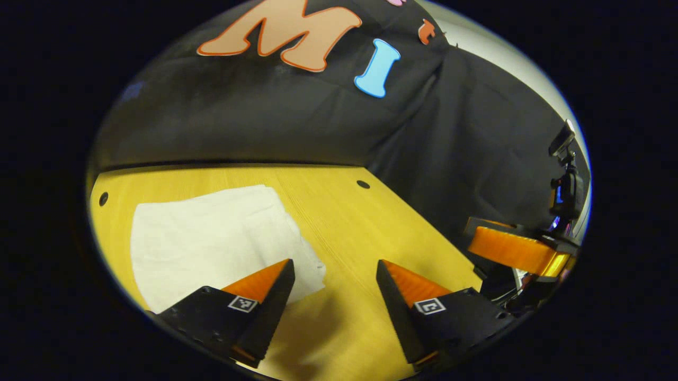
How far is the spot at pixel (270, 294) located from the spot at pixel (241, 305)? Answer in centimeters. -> 2.7 centimeters.
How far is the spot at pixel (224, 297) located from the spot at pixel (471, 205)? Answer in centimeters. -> 79.3 centimeters.
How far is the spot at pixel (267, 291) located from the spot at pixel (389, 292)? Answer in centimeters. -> 8.2 centimeters.
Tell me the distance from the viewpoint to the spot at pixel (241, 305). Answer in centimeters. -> 5.5 centimeters.
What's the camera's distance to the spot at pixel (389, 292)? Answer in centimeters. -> 9.7 centimeters.
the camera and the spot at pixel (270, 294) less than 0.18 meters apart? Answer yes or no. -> Yes.
